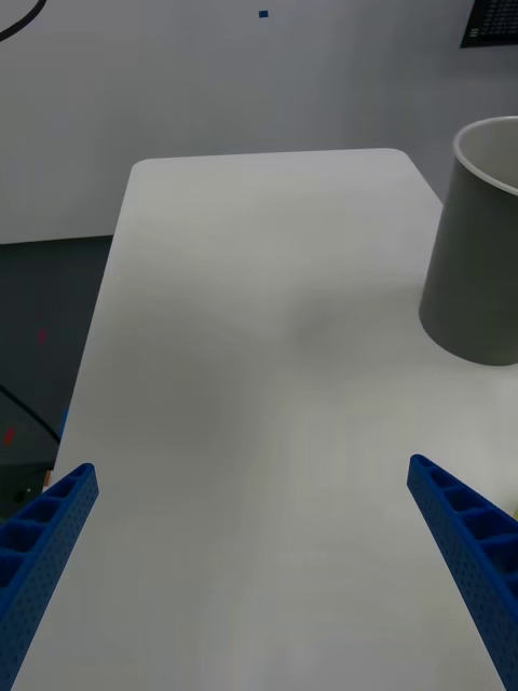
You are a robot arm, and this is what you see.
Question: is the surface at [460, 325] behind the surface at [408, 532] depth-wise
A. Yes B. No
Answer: A

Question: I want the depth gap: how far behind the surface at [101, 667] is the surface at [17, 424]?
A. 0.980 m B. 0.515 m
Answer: A

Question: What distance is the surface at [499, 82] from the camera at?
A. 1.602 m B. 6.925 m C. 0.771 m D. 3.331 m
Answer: A

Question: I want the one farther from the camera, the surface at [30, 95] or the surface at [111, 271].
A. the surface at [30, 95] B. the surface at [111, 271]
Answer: A

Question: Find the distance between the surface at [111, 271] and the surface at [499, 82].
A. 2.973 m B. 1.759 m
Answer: B

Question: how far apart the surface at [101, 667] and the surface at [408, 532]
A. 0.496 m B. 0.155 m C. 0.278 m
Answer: C

